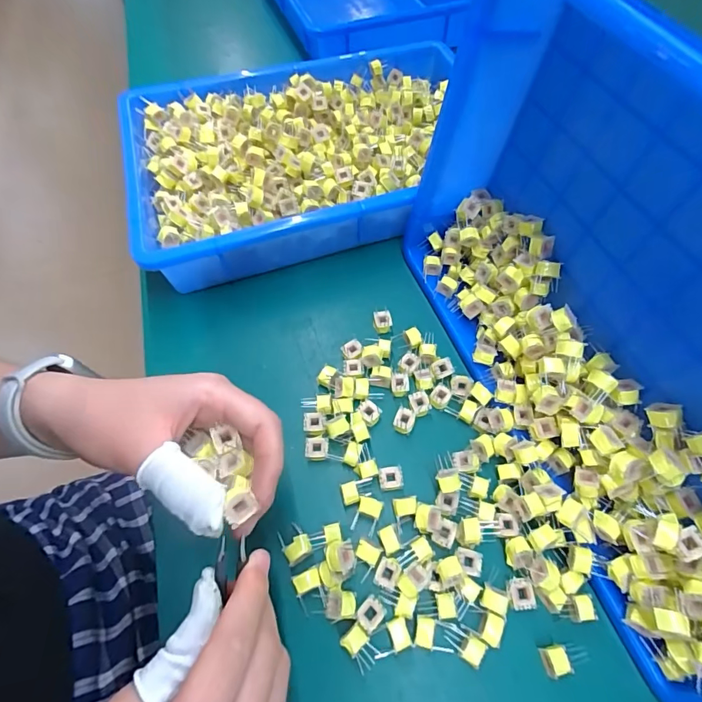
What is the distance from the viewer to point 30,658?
33.3cm

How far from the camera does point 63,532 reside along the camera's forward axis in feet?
1.364

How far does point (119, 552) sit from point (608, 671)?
1.286 feet

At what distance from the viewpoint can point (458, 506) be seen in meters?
0.296

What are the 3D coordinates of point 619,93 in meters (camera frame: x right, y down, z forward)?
(0.149, -0.142, 0.217)

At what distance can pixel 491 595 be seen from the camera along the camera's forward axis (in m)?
0.267

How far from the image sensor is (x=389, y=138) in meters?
0.414

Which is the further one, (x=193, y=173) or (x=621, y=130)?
(x=193, y=173)

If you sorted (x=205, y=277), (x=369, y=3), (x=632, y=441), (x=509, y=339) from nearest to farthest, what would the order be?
(x=632, y=441)
(x=509, y=339)
(x=205, y=277)
(x=369, y=3)

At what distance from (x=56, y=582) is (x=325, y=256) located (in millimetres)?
338

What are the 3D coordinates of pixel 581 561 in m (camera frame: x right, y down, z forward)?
(0.141, 0.127, 0.262)

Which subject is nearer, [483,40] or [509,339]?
[483,40]

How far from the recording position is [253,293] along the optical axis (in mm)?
400

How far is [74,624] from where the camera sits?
34.6 cm

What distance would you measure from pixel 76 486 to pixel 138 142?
0.359 metres

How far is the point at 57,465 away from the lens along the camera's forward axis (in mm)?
583

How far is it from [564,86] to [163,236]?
0.327 m

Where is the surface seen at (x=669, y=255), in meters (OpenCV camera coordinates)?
(0.179, -0.054, 0.224)

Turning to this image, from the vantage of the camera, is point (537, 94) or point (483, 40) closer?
point (483, 40)

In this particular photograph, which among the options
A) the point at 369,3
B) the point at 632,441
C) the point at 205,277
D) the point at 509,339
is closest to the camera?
the point at 632,441

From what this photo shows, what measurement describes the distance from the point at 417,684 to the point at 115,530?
12.22 inches

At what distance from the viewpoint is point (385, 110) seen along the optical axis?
43.3 cm

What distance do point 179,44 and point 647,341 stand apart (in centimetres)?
147.1
